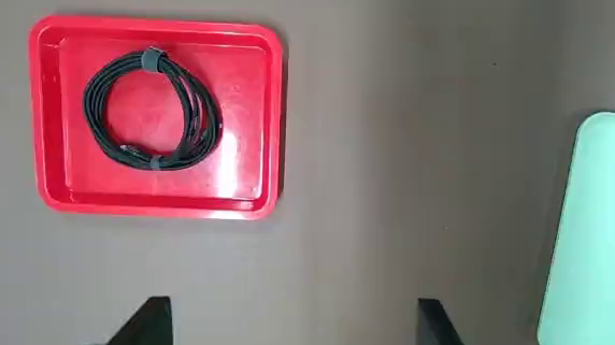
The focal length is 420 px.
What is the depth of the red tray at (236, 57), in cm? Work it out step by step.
True size ≈ 33.4 cm
Opposite edges: (33, 112), (279, 123)
Size in the image = √((279 − 33)² + (123 − 112)²) = 246 px
Depth = focal length × true size ÷ size in the image = 420 × 33.4 ÷ 246 = 57.0 cm
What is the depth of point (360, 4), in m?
0.57
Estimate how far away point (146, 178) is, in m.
0.60
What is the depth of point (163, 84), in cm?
58.3
